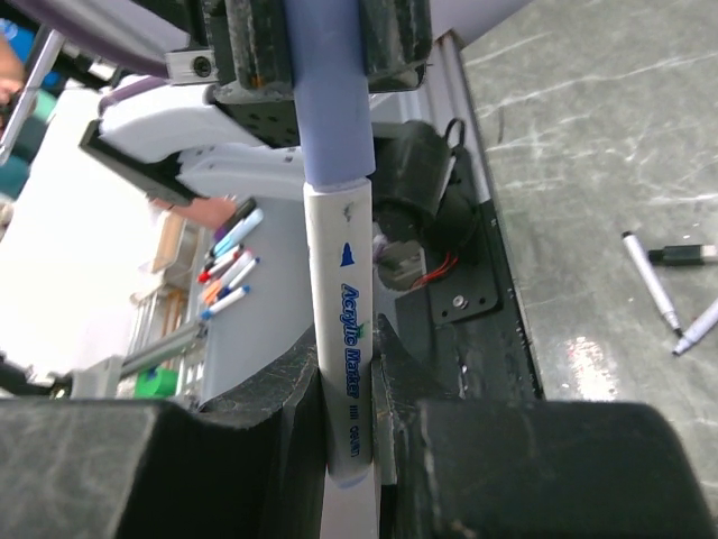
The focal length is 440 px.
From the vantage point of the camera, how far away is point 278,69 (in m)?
0.066

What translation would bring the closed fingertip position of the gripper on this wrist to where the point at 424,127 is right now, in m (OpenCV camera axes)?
(0.052, -0.132, 0.209)

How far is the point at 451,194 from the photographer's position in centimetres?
40.9

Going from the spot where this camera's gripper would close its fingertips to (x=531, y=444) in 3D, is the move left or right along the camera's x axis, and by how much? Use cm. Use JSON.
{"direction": "right", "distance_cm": 1.7}

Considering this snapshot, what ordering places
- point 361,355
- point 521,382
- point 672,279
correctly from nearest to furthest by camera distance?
point 361,355 < point 672,279 < point 521,382

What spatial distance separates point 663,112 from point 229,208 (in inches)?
25.73

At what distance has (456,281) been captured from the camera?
43.1 cm

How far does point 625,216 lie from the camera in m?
0.356

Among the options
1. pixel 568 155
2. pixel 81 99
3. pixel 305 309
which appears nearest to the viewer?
pixel 568 155

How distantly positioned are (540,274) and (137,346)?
2.099 meters

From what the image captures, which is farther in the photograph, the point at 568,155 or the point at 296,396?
the point at 568,155

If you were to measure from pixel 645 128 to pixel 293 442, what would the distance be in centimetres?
41.6

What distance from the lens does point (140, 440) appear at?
0.033m

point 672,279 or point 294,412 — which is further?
point 672,279

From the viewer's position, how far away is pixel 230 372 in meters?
0.642

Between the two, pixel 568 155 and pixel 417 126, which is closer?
pixel 417 126

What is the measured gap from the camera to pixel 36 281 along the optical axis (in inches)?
75.49

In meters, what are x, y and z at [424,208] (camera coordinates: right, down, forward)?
(0.045, -0.046, 0.345)

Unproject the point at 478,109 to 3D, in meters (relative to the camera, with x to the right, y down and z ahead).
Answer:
(0.128, -0.181, 0.505)

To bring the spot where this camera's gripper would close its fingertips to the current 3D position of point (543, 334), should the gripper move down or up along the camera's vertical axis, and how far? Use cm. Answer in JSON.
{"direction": "down", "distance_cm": 3.7}

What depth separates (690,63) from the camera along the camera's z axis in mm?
365

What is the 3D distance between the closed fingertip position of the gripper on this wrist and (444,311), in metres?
0.294

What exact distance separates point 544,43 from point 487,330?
12.71 inches

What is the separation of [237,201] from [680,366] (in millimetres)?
710

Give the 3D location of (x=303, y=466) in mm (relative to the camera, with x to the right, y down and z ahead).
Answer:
(-12, 36, 80)

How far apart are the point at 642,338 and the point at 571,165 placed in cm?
16.9

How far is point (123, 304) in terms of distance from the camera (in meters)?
2.145
